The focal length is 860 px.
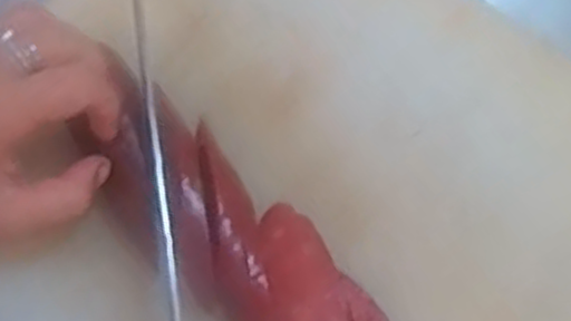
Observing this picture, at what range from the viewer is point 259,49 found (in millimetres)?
462

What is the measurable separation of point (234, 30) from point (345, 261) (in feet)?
0.444

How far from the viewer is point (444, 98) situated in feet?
1.546

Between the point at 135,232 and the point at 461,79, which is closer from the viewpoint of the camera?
the point at 135,232

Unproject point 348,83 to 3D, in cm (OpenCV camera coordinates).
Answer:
(3.3, -4.2, 46.8)

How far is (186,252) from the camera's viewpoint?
1.303 ft

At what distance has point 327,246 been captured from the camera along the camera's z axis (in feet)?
1.413

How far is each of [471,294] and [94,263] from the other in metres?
0.190

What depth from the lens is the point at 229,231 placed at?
397 millimetres

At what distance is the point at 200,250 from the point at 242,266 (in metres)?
0.021

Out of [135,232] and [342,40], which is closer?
[135,232]

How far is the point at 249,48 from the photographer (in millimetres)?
461

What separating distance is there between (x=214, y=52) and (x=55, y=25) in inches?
4.08

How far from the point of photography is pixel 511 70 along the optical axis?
47.7cm

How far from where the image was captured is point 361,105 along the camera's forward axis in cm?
46.5

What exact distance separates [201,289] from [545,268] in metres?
0.180

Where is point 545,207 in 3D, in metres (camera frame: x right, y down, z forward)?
(0.134, 0.024, 0.463)

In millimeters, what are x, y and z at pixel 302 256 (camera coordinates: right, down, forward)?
(8, 46, 420)

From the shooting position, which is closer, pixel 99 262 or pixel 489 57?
pixel 99 262

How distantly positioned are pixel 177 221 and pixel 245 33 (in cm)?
12.1

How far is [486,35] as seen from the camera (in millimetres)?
479
